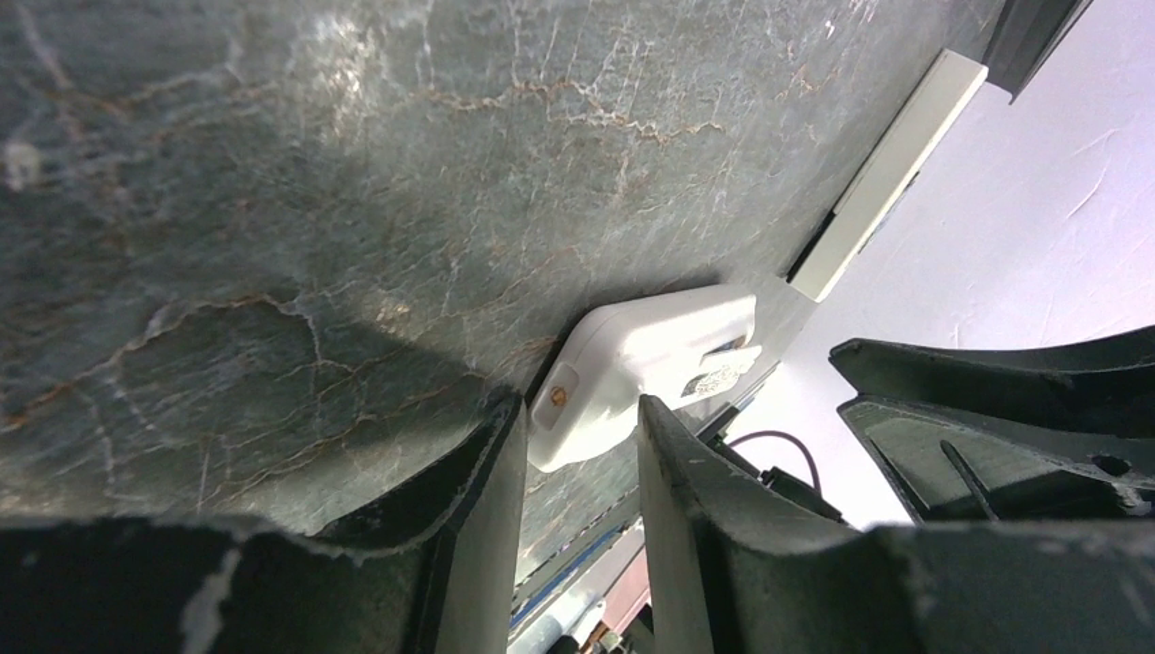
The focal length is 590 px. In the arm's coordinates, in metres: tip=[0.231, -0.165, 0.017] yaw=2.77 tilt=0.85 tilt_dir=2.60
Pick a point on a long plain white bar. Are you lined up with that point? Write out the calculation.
Long plain white bar: pixel (892, 170)
Spot straight below the gripper: (579, 402)
Error right in the image ≈ 0.258 m
Error up in the image ≈ -0.097 m (as if seen from straight overhead; perspective puts the point's pixel above the landing spot)
Image right, in the arm's axes = (cos(yaw), sin(yaw)) = (cos(2.77), sin(2.77)) = (-0.932, 0.363)
Image up, in the arm's axes = (-sin(yaw), cos(yaw)) = (-0.363, -0.932)
Move = error right * image right + error up * image up = 0.258 * (-0.932, 0.363) + (-0.097) * (-0.363, -0.932) = (-0.205, 0.184) m
Target = tip + move = (0.231, -0.165) + (-0.205, 0.184) = (0.026, 0.019) m
Length of the move = sqrt((-0.205)^2 + 0.184^2) = 0.275 m
Lined up (within 0.02 m)? 0.275 >= 0.02, so no
